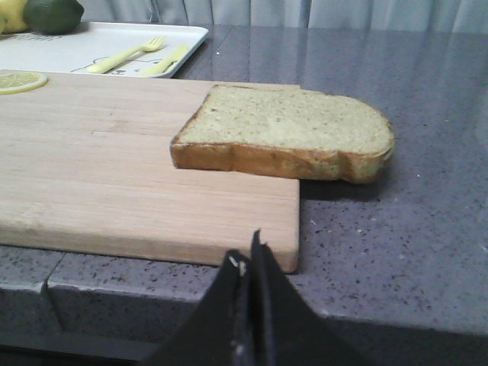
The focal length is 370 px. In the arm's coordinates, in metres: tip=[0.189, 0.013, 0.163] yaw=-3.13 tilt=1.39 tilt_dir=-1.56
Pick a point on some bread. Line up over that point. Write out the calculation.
Bread: at (286, 130)
Where the gripper would land: below the picture
Offset right in the picture ≈ 0.027 m
Offset up in the picture ≈ 0.154 m
Picture right, in the arm's axes = (cos(yaw), sin(yaw)) = (cos(-3.13), sin(-3.13)) = (-1.000, -0.012)
Picture up, in the arm's axes = (-sin(yaw), cos(yaw)) = (0.012, -1.000)
Move = offset right * picture right + offset up * picture up = 0.027 * (-1.000, -0.012) + 0.154 * (0.012, -1.000) = (-0.025, -0.154) m
New position = tip + move = (0.189, 0.013) + (-0.025, -0.154) = (0.164, -0.141) m
Length of the move = sqrt((-0.025)^2 + (-0.154)^2) = 0.156 m
Lined up before moving (within 0.02 m)? 0.156 >= 0.02, so no
